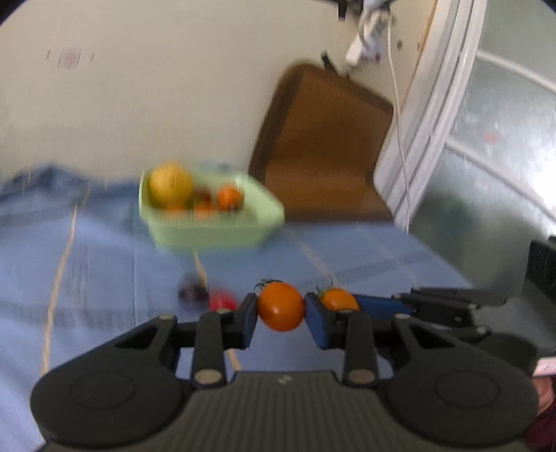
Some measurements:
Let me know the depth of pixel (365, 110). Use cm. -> 50.9 centimetres
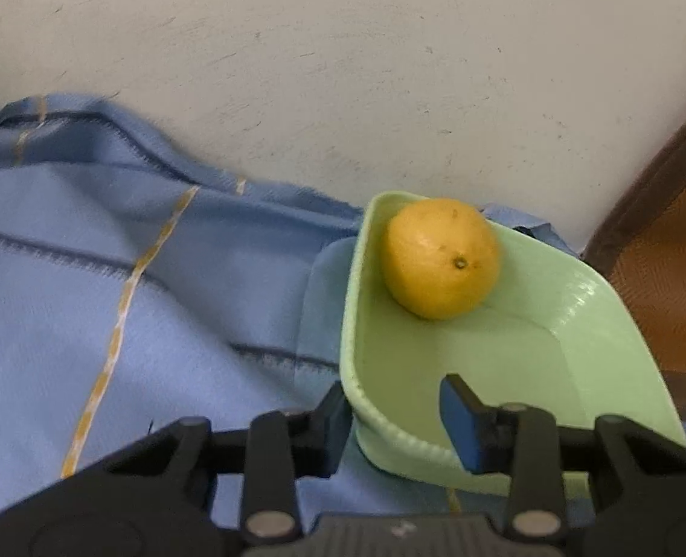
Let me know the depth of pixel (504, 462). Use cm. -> 9.6 centimetres
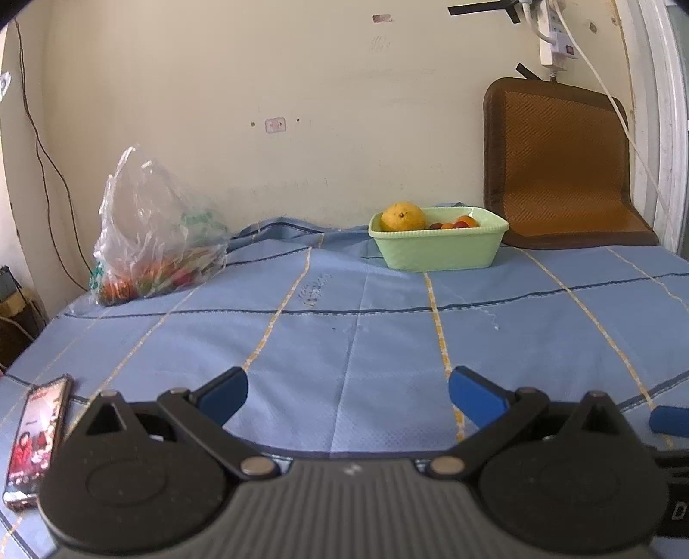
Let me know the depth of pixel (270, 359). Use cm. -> 25.6 centimetres
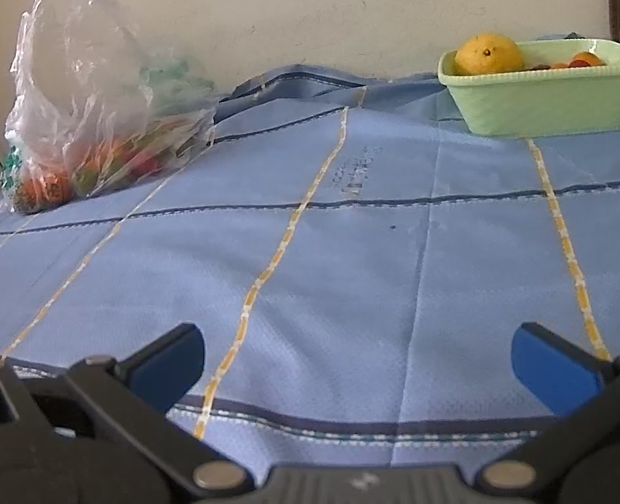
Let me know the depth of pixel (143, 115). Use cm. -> 45.8 centimetres
